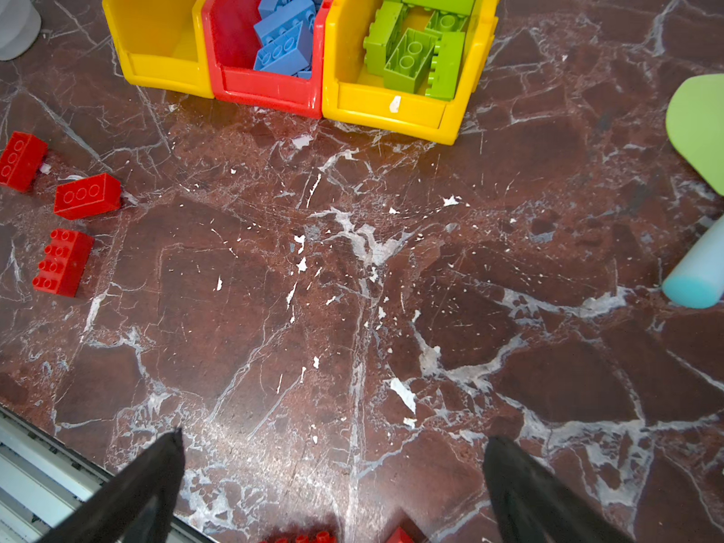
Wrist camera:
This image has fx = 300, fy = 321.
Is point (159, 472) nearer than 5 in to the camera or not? yes
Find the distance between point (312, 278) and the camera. 10.8 in
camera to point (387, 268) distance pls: 10.7 in
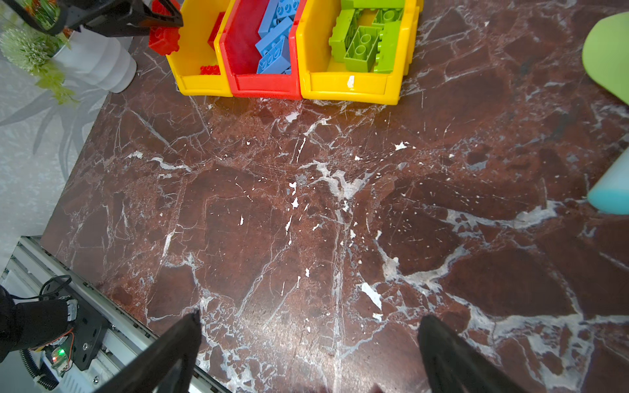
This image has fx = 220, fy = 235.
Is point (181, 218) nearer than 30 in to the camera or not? yes
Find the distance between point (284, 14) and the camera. 13.2 in
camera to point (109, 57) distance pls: 18.5 in
